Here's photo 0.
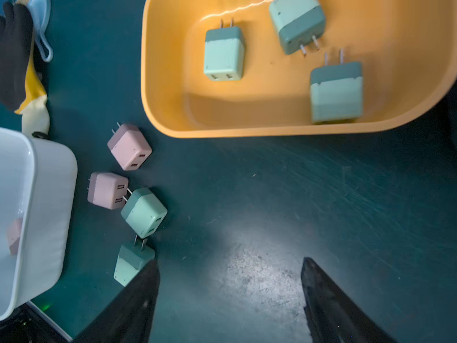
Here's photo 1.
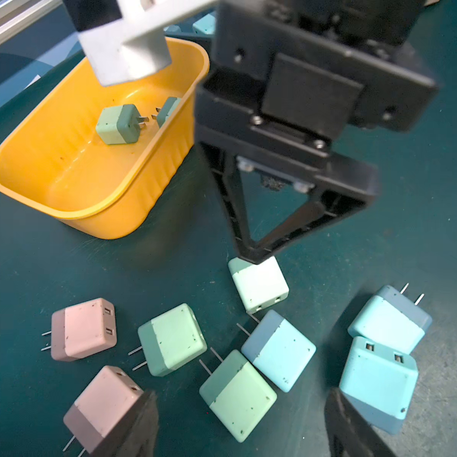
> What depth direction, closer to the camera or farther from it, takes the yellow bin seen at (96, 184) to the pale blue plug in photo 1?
closer
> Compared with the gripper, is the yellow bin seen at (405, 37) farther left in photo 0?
no
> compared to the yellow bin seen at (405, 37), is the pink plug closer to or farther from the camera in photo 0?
farther
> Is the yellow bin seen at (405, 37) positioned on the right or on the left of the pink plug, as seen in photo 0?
right
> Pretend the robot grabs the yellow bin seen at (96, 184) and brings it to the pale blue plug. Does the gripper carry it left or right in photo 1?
right
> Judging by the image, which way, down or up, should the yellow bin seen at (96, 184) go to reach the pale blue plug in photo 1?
down
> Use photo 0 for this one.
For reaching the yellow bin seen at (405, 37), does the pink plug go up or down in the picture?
up
